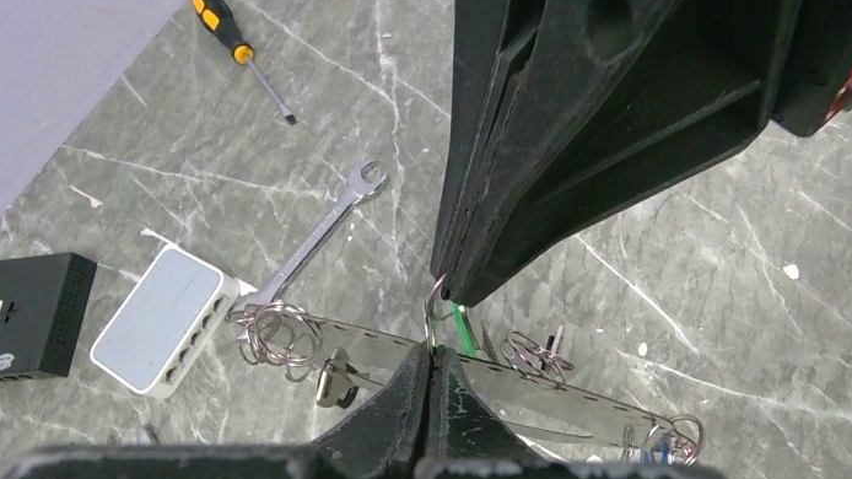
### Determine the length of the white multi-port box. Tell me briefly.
The actual length of the white multi-port box is close to 10.2 cm.

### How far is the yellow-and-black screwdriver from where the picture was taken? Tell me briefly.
Seen from the camera, the yellow-and-black screwdriver lies at a depth of 50.5 cm.

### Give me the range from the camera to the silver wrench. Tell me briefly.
From the viewpoint of this photo, the silver wrench is 41.9 cm away.

